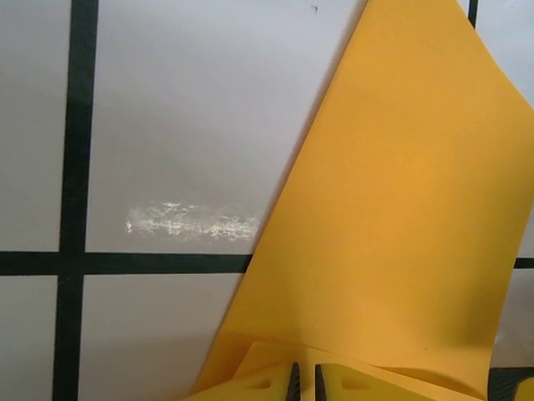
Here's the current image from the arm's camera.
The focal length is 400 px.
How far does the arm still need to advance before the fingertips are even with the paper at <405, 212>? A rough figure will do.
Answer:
0.03 meters
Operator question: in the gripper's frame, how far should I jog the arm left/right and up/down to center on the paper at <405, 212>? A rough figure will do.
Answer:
0.03 meters right; 0.03 meters up
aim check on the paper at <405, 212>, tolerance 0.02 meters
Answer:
No
